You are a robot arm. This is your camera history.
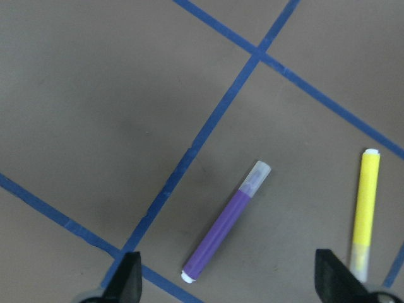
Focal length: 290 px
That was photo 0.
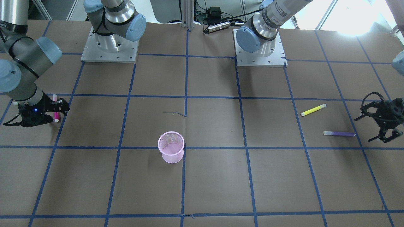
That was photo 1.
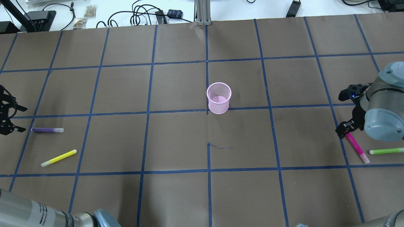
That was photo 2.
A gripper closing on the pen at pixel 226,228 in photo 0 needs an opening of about 1.5 cm.
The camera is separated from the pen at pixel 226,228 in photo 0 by 25.8 cm.
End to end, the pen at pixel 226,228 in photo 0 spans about 12.5 cm.
